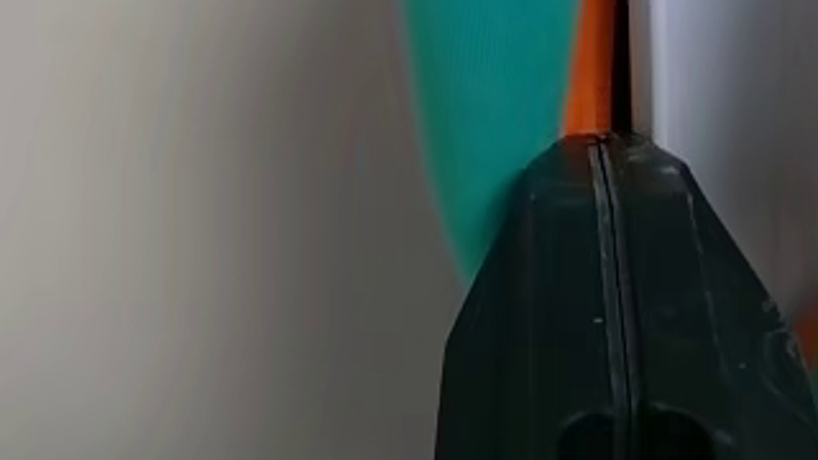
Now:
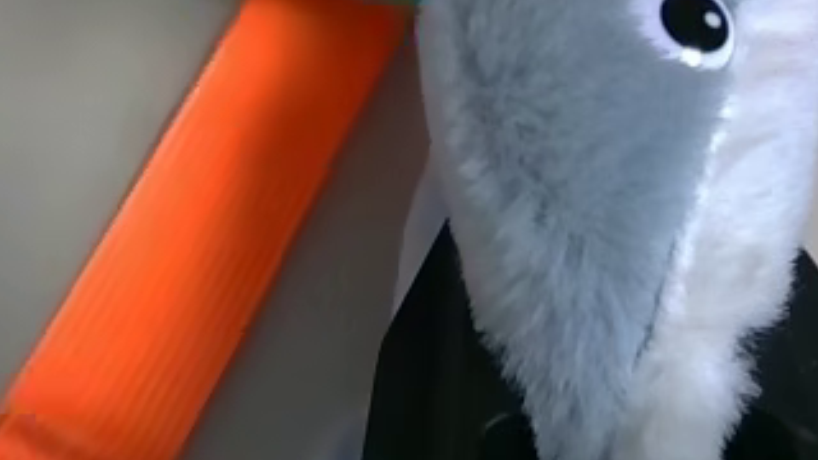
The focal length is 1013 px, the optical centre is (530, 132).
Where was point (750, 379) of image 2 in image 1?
moved
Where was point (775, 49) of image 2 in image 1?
out of view
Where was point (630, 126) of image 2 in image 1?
out of view
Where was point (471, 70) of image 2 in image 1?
out of view
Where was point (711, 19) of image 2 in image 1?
out of view
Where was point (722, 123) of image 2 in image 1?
out of view
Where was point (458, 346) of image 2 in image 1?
on the gripper
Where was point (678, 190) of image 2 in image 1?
out of view
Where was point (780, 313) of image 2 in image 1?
on the gripper
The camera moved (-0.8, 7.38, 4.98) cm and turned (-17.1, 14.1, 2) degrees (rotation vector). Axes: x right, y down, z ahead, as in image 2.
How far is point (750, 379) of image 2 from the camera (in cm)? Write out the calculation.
Match in image 1: it moved, so can't triangulate
Depth by eye ≈ 7.9 cm
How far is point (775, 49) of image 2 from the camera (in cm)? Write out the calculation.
Match in image 1: out of view, so can't triangulate
Depth by eye ≈ 8.7 cm
